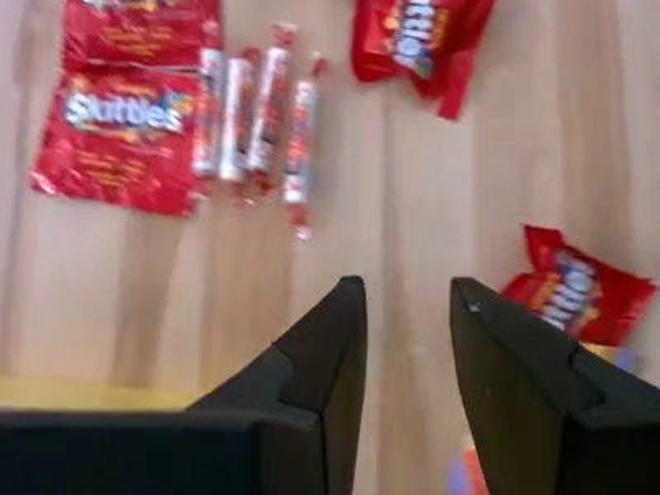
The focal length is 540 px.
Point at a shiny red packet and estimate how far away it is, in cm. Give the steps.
Position in the image: (584, 294)
Edges: (533, 266), (636, 322)
Size in the image = √((636 − 533)² + (322 − 266)²) = 117 px
Physical size ≈ 5.6 cm
Depth = focal length × physical size / size in the image = 540 × 5.6 / 117 = 25.8 cm
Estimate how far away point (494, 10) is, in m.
0.28
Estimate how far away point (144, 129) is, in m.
0.27
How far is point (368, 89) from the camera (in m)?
0.28
